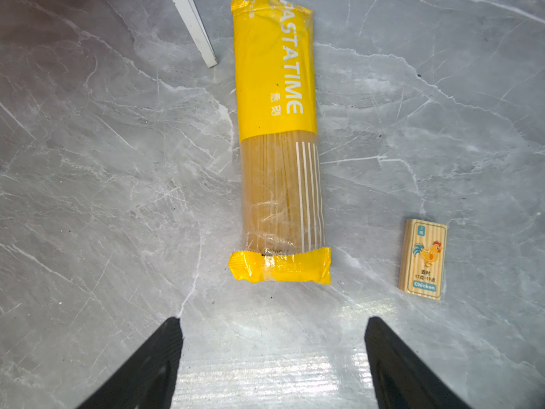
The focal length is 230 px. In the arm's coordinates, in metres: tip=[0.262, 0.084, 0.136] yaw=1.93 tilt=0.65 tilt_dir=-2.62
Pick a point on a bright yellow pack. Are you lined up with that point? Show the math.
Bright yellow pack: at (285, 253)
Going straight down, the gripper lands at: (289, 284)
Gap right in the image: about -0.002 m
Gap up in the image: about 0.024 m
Image right, in the arm's axes = (cos(yaw), sin(yaw)) = (cos(1.93), sin(1.93)) = (-0.352, 0.936)
Image up, in the arm's axes = (-sin(yaw), cos(yaw)) = (-0.936, -0.352)
Move = gap right * image right + gap up * image up = -0.002 * (-0.352, 0.936) + 0.024 * (-0.936, -0.352) = (-0.022, -0.010) m
Target = tip + move = (0.262, 0.084) + (-0.022, -0.010) = (0.240, 0.074) m
Length of the move = sqrt((-0.022)^2 + (-0.010)^2) = 0.024 m
Lined up (within 0.02 m)? 0.024 >= 0.02, so no
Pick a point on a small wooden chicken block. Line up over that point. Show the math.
Small wooden chicken block: at (424, 239)
Going straight down, the gripper lands at: (289, 284)
Gap right in the image: about 0.117 m
Gap up in the image: about 0.033 m
Image right, in the arm's axes = (cos(yaw), sin(yaw)) = (cos(1.93), sin(1.93)) = (-0.352, 0.936)
Image up, in the arm's axes = (-sin(yaw), cos(yaw)) = (-0.936, -0.352)
Move = gap right * image right + gap up * image up = 0.117 * (-0.352, 0.936) + 0.033 * (-0.936, -0.352) = (-0.072, 0.098) m
Target = tip + move = (0.262, 0.084) + (-0.072, 0.098) = (0.190, 0.182) m
Length of the move = sqrt((-0.072)^2 + 0.098^2) = 0.122 m
Lined up before moving (within 0.02 m)? 0.122 >= 0.02, so no
